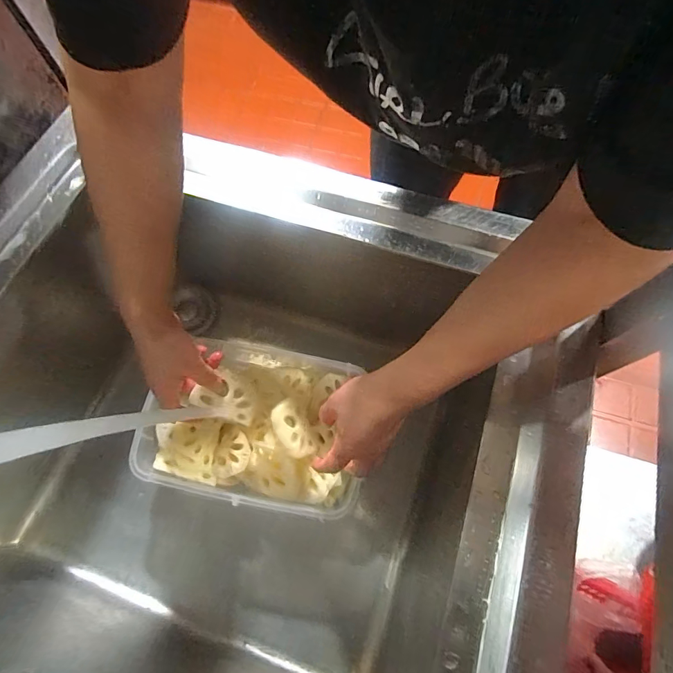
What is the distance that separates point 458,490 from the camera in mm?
473

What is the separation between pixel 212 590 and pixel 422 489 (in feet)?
0.873

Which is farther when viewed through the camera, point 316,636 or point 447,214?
point 316,636

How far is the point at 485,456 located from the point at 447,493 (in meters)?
0.182

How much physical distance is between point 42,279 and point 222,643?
1.401 ft

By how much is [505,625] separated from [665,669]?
10.6 centimetres

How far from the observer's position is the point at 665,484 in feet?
0.701

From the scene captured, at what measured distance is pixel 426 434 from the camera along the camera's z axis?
0.521 metres

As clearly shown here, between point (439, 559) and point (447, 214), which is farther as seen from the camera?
point (439, 559)

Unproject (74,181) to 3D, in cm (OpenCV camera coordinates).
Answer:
(-27.7, -16.4, 43.0)

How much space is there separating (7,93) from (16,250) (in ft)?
0.593

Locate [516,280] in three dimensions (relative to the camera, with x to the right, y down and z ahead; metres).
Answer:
(0.121, -0.038, 0.273)

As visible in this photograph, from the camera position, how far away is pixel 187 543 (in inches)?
19.07

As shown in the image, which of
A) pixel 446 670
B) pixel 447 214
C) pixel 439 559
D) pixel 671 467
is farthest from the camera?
pixel 439 559

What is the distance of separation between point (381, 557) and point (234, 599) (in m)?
0.173

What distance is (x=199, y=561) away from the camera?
0.477 meters

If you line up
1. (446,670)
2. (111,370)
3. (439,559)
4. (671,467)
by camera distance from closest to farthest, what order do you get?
(671,467), (446,670), (439,559), (111,370)

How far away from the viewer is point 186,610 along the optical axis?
1.473ft

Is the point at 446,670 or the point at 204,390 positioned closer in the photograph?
the point at 446,670

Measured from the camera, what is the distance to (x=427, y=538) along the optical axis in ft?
1.516

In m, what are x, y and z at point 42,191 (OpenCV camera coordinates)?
(-0.303, -0.149, 0.420)

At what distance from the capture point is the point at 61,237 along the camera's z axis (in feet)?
1.390

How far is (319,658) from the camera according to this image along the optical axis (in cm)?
43.7
